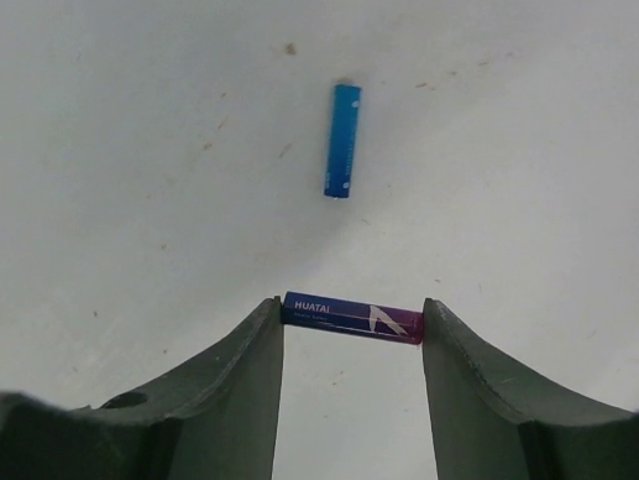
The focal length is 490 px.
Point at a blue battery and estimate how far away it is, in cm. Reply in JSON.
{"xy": [344, 140], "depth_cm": 18.7}
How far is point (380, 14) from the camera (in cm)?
18.8
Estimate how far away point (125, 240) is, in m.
0.18
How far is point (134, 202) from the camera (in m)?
0.17
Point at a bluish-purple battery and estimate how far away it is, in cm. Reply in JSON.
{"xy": [352, 318], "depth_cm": 15.3}
